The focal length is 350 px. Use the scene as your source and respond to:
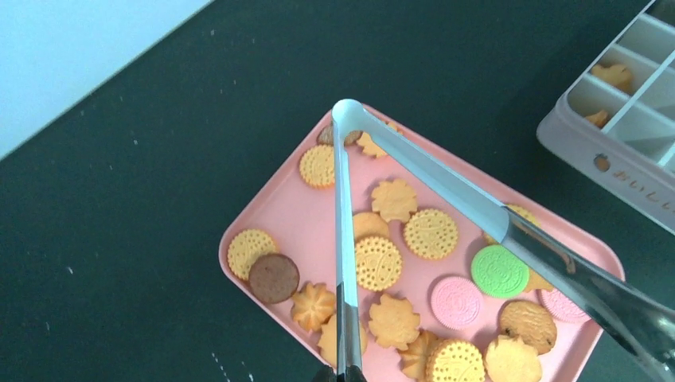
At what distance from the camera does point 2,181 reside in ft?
1.347

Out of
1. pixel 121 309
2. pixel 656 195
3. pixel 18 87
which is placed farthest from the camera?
pixel 18 87

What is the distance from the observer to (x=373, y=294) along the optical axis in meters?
0.305

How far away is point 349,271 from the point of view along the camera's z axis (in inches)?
5.48

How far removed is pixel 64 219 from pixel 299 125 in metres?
0.281

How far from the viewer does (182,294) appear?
332 mm

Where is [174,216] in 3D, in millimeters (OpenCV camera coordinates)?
(-174, 24, 362)

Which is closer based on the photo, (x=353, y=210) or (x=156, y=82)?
(x=353, y=210)

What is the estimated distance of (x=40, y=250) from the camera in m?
0.370

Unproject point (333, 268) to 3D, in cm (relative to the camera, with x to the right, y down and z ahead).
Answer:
(-0.7, 6.9, 32.0)

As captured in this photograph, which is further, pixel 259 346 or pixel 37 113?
pixel 37 113

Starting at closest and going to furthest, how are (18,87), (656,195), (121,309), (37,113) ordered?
(656,195)
(121,309)
(18,87)
(37,113)

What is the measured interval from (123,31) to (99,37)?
0.094 feet

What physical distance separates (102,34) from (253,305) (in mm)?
380

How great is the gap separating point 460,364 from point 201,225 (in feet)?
0.884

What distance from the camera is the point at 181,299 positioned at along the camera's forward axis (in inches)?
13.00

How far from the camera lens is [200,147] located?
388mm

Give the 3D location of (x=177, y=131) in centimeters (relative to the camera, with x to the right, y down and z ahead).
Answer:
(-18.9, -7.2, 40.0)

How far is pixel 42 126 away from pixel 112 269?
24.1 cm

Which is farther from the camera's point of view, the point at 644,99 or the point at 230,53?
the point at 230,53

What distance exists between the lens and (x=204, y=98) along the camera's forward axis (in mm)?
413

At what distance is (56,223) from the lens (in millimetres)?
379

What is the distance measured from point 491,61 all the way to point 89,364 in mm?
506
